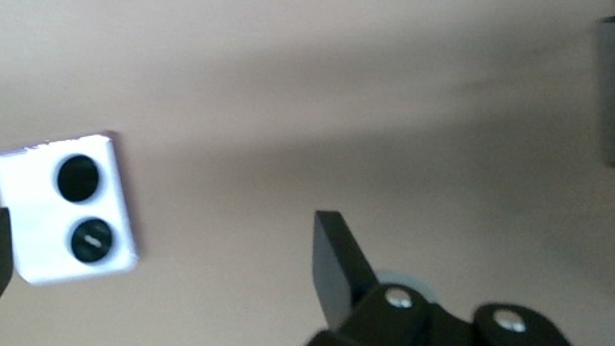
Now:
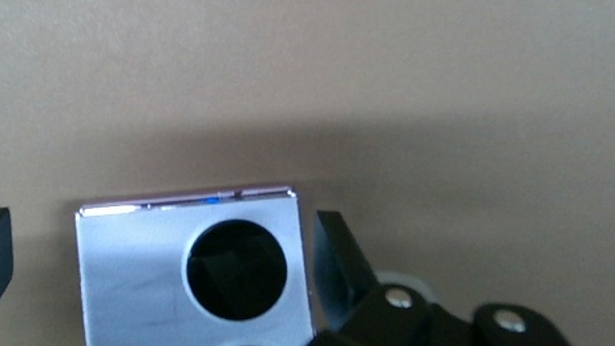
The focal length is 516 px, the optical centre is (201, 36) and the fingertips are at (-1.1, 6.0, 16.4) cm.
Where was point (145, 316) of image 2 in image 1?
[38, 214]
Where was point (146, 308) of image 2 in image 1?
[38, 208]
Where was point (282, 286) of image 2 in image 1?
[104, 188]
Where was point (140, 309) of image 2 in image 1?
[35, 210]
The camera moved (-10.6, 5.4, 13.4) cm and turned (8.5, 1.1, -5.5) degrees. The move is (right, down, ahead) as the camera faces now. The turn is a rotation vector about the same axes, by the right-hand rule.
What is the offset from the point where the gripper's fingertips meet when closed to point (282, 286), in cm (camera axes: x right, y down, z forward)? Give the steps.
Same point in image 1: (104, 188)
Lens distortion: small
Corrected for the turn = (104, 188) rotated by (-8.5, -1.1, 5.5) degrees = (69, 265)
Shift in x = 69 - 282 = -213 px
Pixels from centre = 69 - 201 = -132 px
Depth = (focal length · move right - pixels from centre · move ahead) / shift = (516 · (-10.6) - (-132) · 13.4) / (-213) = (-5469.6 - (-1768.8)) / (-213) = -3700.8 / (-213) = 17.4 cm
Right of the camera = (x - centre x) · depth / focal length = (282 - 201) · 17.4 / 516 = 2.7 cm
Down from the camera = (y - centre y) · depth / focal length = (286 - 36) · 17.4 / 516 = 8.4 cm
From the fingertips = (right, down, depth) - fingertips = (2.7, 8.4, 17.4) - (-1.1, 6.0, 16.4) = (3.8, 2.4, 1.0) cm
Between the fingers? no
